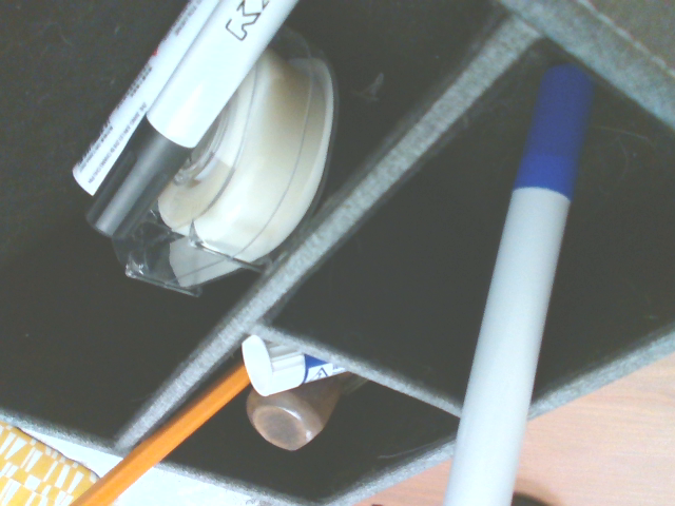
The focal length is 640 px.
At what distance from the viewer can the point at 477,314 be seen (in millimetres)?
174

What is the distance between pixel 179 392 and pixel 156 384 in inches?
1.68

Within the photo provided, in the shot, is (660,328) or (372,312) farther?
(372,312)

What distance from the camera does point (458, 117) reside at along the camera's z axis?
3.68 inches

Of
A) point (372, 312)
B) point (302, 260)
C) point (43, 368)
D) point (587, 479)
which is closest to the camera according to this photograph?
point (302, 260)

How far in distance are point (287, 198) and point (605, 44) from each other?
90 millimetres

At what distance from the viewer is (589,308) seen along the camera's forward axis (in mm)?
156

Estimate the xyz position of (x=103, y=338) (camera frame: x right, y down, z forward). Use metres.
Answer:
(-0.073, 0.028, 0.200)

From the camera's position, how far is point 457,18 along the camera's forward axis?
179 millimetres

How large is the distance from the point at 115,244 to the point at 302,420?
0.076 meters

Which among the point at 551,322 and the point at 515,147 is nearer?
the point at 551,322

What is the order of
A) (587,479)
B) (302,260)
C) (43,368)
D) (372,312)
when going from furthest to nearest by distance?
(587,479) → (43,368) → (372,312) → (302,260)

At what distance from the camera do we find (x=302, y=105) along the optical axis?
16.7cm

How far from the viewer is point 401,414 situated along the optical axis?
20.1 cm

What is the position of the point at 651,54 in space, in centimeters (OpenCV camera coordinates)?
(4.1, -2.5, 8.4)

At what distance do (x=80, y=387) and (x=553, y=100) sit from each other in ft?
0.503

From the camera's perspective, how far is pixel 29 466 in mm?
1436

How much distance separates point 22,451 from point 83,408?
1481mm

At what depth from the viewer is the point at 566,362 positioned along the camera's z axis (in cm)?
14.8

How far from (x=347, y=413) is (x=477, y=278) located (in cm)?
8.0

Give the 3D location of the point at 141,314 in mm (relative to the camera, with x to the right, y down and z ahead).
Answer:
(-64, 22, 208)

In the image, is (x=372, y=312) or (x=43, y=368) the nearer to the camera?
(x=372, y=312)

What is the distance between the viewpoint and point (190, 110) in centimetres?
16.1
